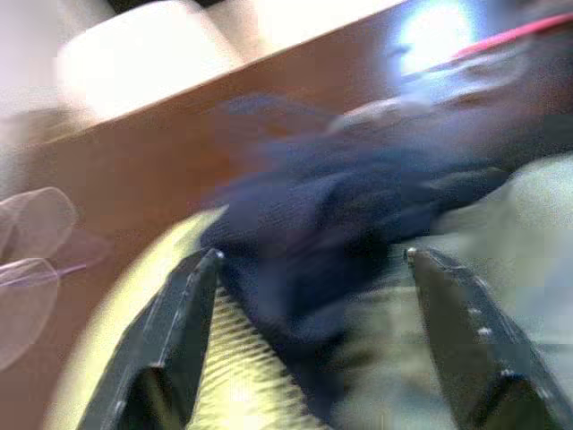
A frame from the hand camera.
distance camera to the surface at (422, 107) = 0.389 meters
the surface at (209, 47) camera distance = 0.804 meters
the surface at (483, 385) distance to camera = 0.070 meters
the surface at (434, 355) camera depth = 0.095 meters
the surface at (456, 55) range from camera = 0.419 meters
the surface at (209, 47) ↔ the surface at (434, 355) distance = 0.844 meters
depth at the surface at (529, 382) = 0.062 meters
